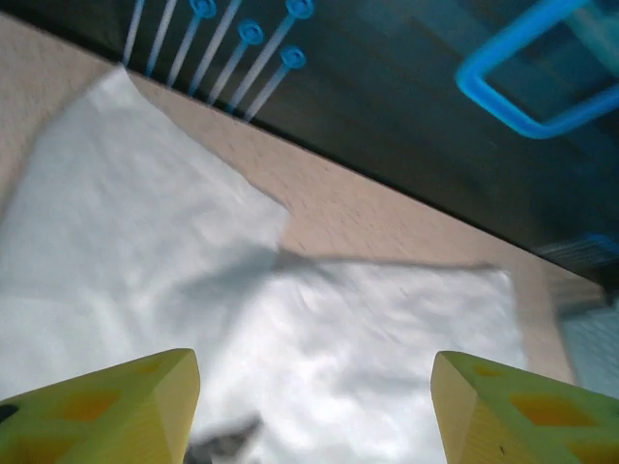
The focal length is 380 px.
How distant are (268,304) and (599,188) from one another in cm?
39.1

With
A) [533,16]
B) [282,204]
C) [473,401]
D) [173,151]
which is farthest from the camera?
[282,204]

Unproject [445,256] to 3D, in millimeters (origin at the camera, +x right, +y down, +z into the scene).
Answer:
(166, 31, 459)

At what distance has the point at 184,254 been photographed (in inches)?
11.13

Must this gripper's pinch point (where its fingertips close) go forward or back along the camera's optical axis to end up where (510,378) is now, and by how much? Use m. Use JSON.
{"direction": "back", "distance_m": 0.019}

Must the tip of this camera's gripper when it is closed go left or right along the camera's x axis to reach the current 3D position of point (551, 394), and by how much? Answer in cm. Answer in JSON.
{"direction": "right", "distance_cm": 4.4}

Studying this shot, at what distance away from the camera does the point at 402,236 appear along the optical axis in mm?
427

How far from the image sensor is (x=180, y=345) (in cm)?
26.1

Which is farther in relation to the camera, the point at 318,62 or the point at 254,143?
the point at 254,143

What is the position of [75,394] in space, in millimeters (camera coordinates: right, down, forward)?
(-44, 31, 70)

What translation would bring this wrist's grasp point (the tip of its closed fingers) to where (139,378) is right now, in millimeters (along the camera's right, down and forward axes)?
(-35, -5, -19)

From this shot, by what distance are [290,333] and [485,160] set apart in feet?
0.870

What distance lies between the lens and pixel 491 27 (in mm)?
258

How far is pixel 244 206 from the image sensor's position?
12.76 inches

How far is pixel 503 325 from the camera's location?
484 mm

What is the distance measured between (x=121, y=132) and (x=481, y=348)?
1.434 ft

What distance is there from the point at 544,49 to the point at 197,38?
255mm

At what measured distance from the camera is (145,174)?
285mm

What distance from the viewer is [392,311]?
0.383 m

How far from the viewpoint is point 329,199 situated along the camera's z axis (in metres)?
0.382

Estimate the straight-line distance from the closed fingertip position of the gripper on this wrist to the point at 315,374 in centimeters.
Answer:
23.6

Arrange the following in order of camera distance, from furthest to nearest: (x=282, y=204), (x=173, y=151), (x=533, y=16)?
(x=282, y=204), (x=173, y=151), (x=533, y=16)

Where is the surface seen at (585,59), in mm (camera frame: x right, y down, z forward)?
(204, -127, 275)

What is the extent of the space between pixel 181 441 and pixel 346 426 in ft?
0.866

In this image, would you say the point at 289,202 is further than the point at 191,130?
Yes

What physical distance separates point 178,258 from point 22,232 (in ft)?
0.315
